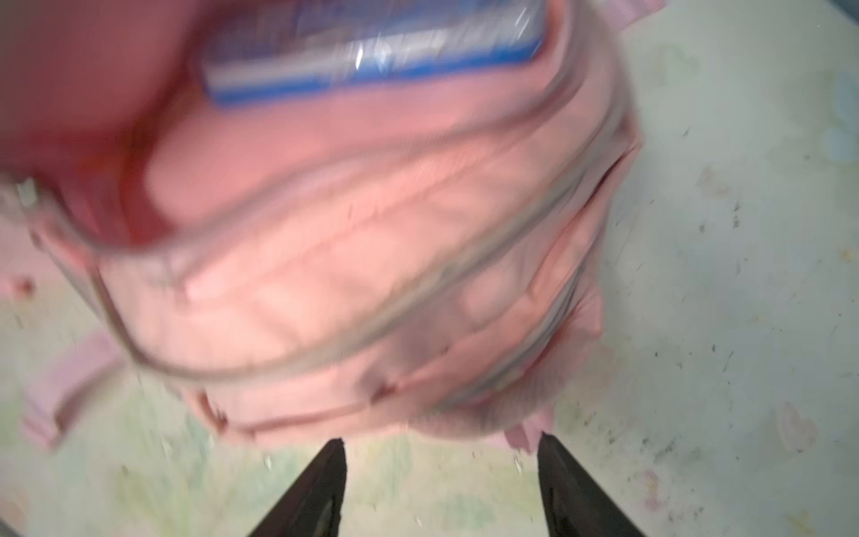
**Question:** Sideways bump of the pink strap seen at (85, 364) with the gripper: trailing edge is left or right, camera view?
**Answer:** right

**Question:** Seen from the wrist camera, if a straight sideways move brings the gripper against the pink strap seen at (85, 364), which side of the pink strap seen at (85, 364), left or right, gets touched?
**Answer:** right

